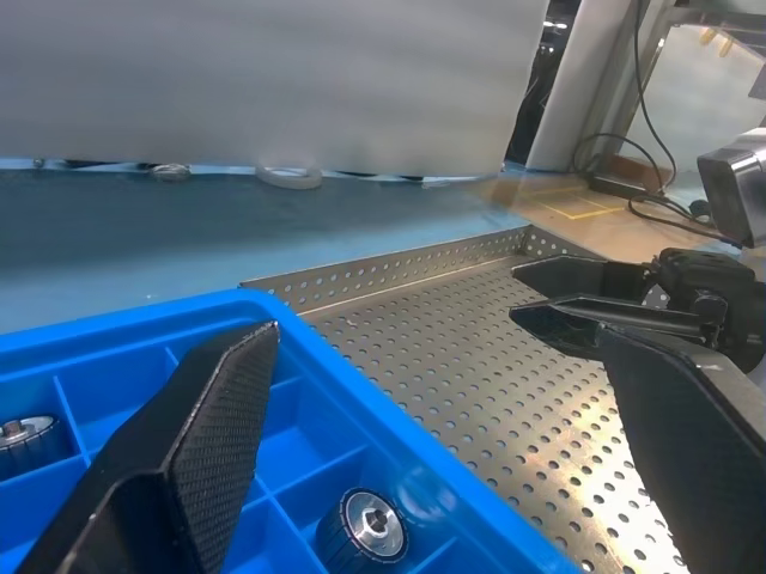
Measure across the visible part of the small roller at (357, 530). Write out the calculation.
Actual size ≈ 3.8 cm
Opposite edges: (317, 530), (406, 530)
Apparent size = 406 - 317 = 89 px
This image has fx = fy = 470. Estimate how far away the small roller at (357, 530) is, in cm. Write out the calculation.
Distance = focal length * actual size / apparent size = 470 * 3.8 / 89 = 20.1 cm
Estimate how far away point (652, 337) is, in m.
0.089
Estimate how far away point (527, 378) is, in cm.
35.9
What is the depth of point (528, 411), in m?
0.323
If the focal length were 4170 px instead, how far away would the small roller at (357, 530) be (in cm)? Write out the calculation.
Distance = focal length * actual size / apparent size = 4170 * 3.8 / 89 = 178.0 cm
